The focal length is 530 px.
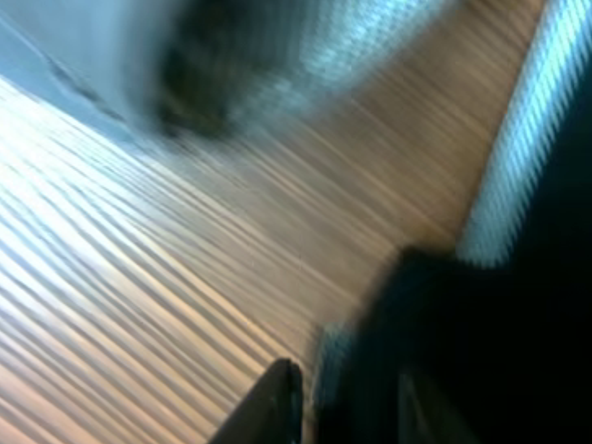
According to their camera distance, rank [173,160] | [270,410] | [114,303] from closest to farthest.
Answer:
1. [270,410]
2. [173,160]
3. [114,303]

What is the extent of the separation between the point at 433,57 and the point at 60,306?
0.14 m

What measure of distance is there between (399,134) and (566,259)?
0.07 m

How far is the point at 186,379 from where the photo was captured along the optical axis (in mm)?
192

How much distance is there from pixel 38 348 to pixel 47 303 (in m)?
0.02

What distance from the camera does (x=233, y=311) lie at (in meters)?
0.18

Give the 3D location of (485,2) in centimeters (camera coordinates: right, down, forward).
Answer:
(5.2, -6.0, 13.8)

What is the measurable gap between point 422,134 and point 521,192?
3.5 centimetres

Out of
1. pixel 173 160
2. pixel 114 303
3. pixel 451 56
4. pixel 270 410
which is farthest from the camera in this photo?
pixel 114 303

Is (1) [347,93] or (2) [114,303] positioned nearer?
(1) [347,93]

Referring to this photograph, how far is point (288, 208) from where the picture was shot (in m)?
0.17

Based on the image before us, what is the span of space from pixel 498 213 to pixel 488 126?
27 millimetres

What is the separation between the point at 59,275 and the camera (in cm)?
18.3

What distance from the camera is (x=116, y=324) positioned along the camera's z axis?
187 millimetres

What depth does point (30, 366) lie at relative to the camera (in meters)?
0.20

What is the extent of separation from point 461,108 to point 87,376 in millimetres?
157

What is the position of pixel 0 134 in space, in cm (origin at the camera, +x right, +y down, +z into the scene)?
(-8.8, -2.7, 16.8)

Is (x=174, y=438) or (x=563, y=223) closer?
(x=563, y=223)

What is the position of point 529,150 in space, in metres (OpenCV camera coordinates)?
(0.069, -0.021, 0.149)

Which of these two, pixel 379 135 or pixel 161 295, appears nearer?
pixel 379 135

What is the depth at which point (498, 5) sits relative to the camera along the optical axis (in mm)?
138

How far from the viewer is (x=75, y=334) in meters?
0.19

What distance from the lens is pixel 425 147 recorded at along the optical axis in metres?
0.15
